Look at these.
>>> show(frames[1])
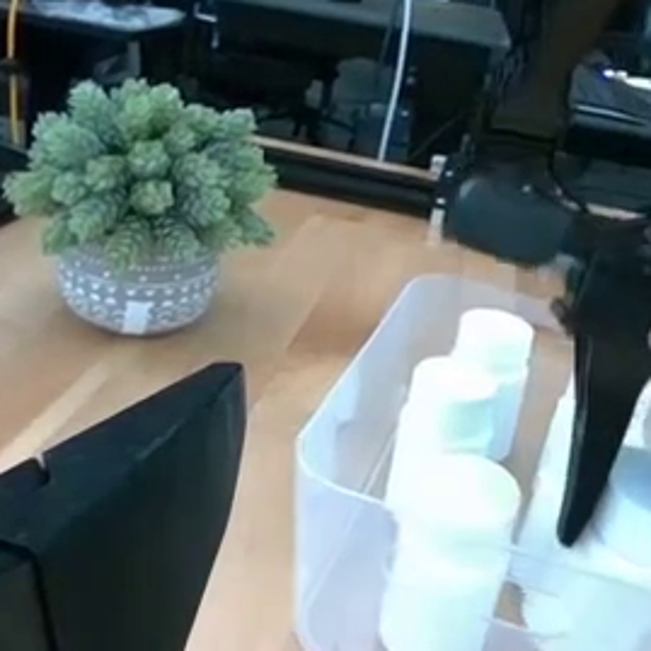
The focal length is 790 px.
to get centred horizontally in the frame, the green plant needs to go right.
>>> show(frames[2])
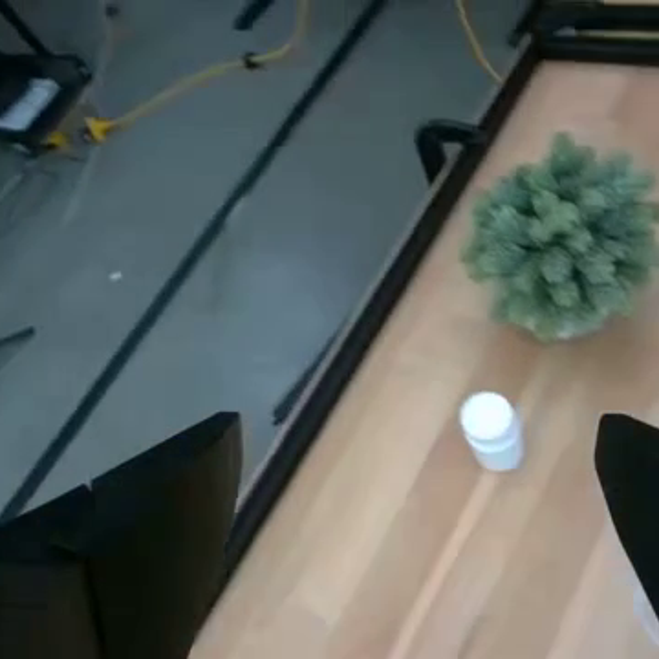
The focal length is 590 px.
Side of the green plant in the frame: right.
